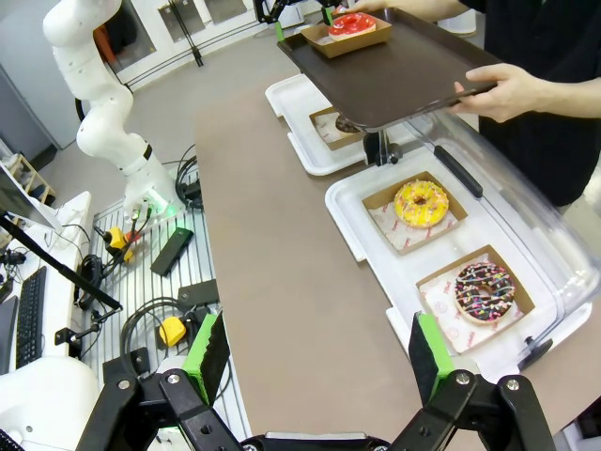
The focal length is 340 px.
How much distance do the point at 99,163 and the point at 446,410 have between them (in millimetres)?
3517

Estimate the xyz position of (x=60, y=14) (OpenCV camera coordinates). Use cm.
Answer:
(-52.2, -47.3, 49.0)

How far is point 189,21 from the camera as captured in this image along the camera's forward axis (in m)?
3.426

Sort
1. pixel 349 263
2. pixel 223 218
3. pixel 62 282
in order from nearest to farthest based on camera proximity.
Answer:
pixel 349 263 < pixel 223 218 < pixel 62 282

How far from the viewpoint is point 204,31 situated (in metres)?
3.603

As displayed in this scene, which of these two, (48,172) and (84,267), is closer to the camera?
(84,267)

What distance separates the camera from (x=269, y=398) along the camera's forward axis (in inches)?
18.63

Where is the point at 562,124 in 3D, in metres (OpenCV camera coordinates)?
(0.441, -0.182, 0.433)

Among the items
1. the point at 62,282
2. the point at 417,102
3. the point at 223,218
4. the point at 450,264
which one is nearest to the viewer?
the point at 417,102

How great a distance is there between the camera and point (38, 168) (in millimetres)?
3449

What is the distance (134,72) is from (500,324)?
15.023ft

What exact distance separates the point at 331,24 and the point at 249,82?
8.695ft

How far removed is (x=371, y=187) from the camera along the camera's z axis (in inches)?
25.22

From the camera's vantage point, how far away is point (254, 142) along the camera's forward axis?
0.856 metres

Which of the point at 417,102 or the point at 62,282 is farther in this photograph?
the point at 62,282

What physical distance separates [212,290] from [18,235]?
0.460 meters

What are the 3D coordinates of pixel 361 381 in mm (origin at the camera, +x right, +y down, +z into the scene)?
(86, 214, 456)

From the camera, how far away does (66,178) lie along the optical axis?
9.716 ft

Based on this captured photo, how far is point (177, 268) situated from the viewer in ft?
2.871

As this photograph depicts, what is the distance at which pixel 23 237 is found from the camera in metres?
0.497

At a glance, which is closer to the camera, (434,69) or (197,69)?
(434,69)

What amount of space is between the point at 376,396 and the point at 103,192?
2802mm

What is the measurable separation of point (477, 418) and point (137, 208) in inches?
41.16
